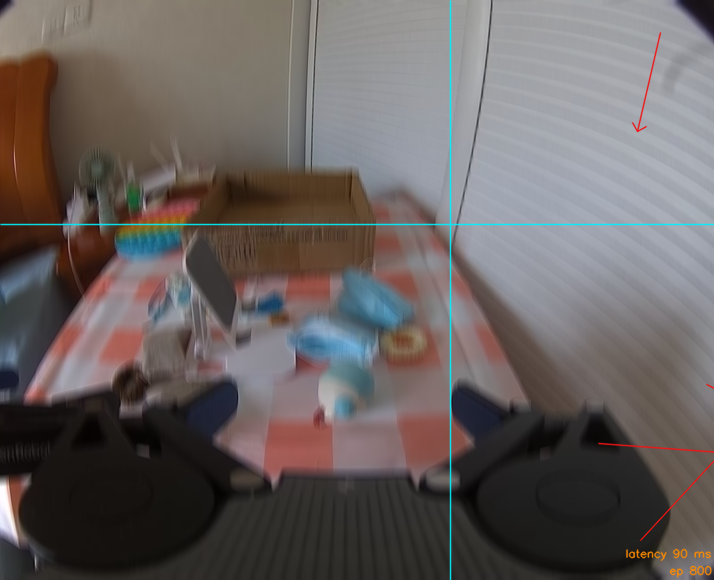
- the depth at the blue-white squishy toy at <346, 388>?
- 25.9cm
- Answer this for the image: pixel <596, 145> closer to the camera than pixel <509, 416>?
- no
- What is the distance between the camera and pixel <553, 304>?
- 39.2cm
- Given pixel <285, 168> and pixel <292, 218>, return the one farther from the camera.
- pixel <285, 168>
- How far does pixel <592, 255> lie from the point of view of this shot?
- 31.9cm
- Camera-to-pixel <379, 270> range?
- 46.0cm
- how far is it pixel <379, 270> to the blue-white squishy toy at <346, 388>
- 23.6cm
